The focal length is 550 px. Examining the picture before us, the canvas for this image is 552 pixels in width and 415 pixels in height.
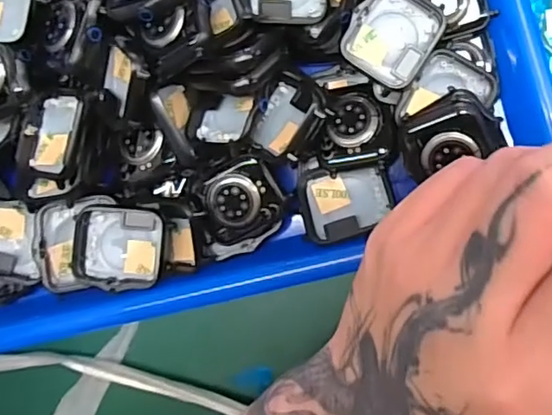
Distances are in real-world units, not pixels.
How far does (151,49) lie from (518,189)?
17.7 centimetres

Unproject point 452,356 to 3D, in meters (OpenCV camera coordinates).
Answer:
(0.047, 0.038, 0.146)

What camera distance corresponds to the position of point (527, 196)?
127 mm

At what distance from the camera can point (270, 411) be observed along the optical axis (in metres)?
0.212

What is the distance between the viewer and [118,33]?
0.249m

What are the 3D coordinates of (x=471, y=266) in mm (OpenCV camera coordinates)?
(51, 14, 140)

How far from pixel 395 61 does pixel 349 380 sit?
0.444 feet

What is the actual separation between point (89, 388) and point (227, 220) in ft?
0.388

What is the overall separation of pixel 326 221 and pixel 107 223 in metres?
0.107

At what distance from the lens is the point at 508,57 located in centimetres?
24.3

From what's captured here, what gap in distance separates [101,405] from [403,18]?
0.248 m

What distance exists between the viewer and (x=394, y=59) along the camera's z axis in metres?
0.242

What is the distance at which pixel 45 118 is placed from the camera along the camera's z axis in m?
0.284

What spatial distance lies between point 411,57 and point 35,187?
189 mm

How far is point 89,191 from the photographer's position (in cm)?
27.8

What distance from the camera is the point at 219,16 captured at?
25.1 centimetres

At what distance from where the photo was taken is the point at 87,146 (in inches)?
10.73

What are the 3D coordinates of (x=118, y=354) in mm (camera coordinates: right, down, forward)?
(-78, 72, 314)
